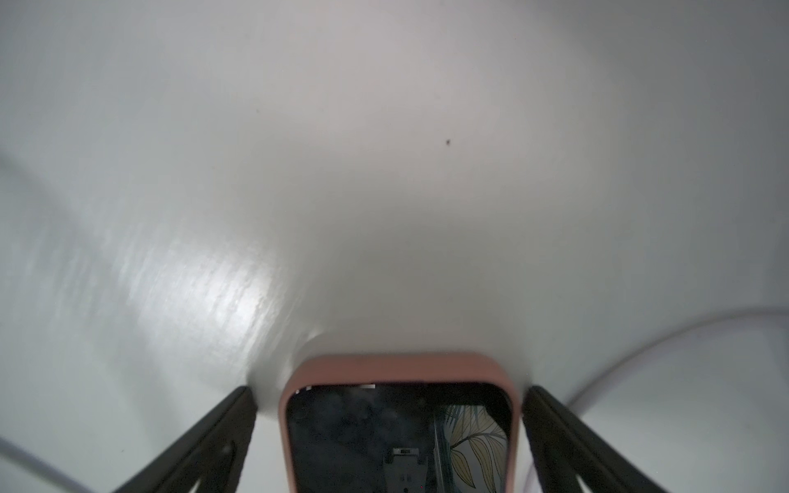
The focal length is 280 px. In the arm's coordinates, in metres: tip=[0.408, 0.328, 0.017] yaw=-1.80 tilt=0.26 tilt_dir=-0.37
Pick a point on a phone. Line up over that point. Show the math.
Phone: at (390, 423)
Where the gripper would land: (389, 400)
Gap right in the image ≈ 0.000 m
Gap up in the image ≈ 0.000 m
Image right, in the arm's axes = (cos(yaw), sin(yaw)) = (cos(-1.80), sin(-1.80)) = (-0.227, -0.974)
Image up, in the arm's axes = (-sin(yaw), cos(yaw)) = (0.974, -0.227)
Move = gap right × image right + gap up × image up = 0.000 × (-0.227, -0.974) + 0.000 × (0.974, -0.227) = (0.000, 0.000) m
Goal = tip + move = (0.408, 0.328) + (0.000, 0.000) = (0.408, 0.328) m
Distance to move = √(0.000² + 0.000²) = 0.000 m
Already lined up (within 0.02 m)? 0.000 < 0.02, so yes
